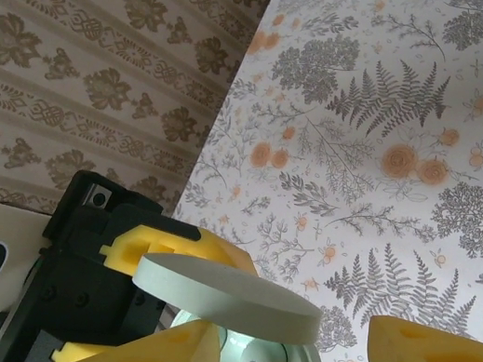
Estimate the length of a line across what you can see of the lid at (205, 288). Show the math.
True span ≈ 5.5 cm
Edge pixels: (138, 264), (317, 330)
Span in the image = √((317 − 138)² + (330 − 264)²) = 191 px
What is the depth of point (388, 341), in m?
0.076
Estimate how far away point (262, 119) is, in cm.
56.4
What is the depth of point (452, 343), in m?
0.073
